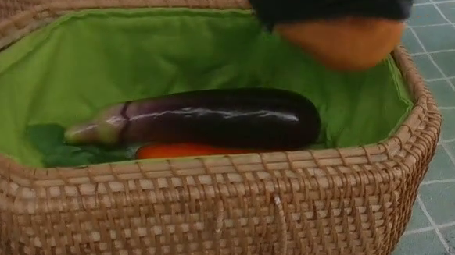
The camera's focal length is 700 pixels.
the eggplant located at <232, 118> maximum length: 5.6 inches
farther one between the eggplant located at <232, 118> and the gourd located at <350, 42>: the eggplant
width across the eggplant located at <232, 118>: 1.3 inches
the eggplant located at <232, 118>–the gourd located at <350, 42> distance: 5.7 inches
